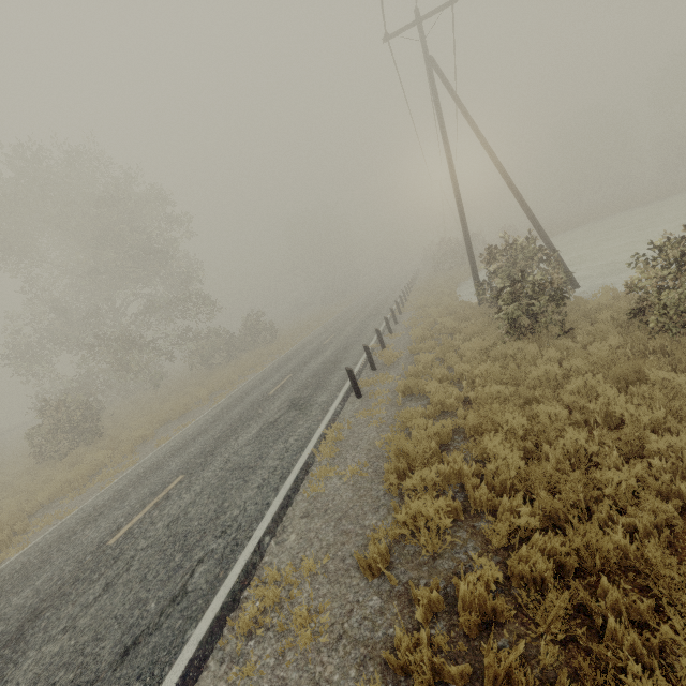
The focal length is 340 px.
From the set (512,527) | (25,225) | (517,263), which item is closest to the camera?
(512,527)

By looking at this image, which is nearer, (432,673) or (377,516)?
(432,673)

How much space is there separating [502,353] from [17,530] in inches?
581

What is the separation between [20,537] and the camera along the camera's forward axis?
948 cm

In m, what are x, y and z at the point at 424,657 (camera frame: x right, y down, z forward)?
(0.71, 2.73, 2.98)

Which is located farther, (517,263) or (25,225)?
(25,225)

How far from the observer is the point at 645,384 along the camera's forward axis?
242 inches

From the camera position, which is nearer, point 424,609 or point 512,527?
point 424,609

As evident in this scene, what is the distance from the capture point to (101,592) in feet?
18.4

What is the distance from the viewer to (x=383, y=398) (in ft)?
32.8

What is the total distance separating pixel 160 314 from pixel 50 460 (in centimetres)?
1189

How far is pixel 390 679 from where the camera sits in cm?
326

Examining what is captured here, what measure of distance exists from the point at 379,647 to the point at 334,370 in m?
10.8

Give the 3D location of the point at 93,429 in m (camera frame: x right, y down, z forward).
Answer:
(-12.83, 4.44, 17.66)

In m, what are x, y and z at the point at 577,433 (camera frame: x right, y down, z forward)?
(3.42, 1.32, 5.02)

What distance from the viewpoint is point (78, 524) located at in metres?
8.58

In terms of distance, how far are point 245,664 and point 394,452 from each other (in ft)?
11.2

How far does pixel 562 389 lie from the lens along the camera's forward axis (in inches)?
277

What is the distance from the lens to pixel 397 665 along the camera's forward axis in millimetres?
3229

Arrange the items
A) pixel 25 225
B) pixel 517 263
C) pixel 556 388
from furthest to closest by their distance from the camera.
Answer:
1. pixel 25 225
2. pixel 517 263
3. pixel 556 388

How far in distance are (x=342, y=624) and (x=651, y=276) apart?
8.61 m
